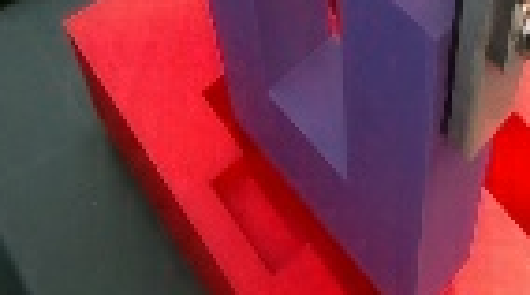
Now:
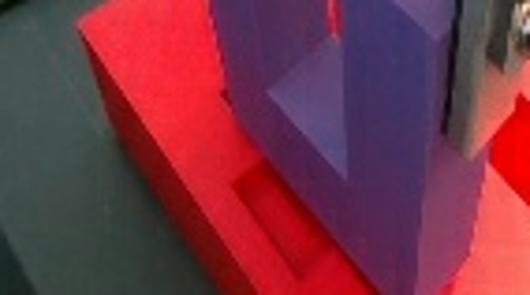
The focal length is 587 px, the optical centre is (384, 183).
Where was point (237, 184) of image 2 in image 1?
[215, 182]
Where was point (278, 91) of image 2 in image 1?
moved
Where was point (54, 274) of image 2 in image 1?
[43, 267]
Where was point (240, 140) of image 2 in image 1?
[220, 138]
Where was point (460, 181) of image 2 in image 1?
moved
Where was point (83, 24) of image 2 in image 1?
[70, 24]
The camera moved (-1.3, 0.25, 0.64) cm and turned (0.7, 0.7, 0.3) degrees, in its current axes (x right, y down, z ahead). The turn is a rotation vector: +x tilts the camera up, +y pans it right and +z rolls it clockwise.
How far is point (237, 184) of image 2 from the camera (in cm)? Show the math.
In image 1: (215, 182)
Lens distortion: small
Without the rotation = (215, 182) rotated by (-0.7, -0.7, -0.3) degrees = (207, 190)
Disparity in x = 207 − 237 = -30 px
Pixels from centre = 207 − 384 = -177 px
Depth = (focal length × move right − pixels from centre × move ahead) ÷ disparity = (587 × (-1.3) − (-177) × 0.64) ÷ (-30) = (-763.1 − (-113.28)) ÷ (-30) = -649.82 ÷ (-30) = 21.7 cm
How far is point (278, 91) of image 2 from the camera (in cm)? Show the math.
In image 1: it moved, so can't triangulate
Depth ≈ 20.6 cm
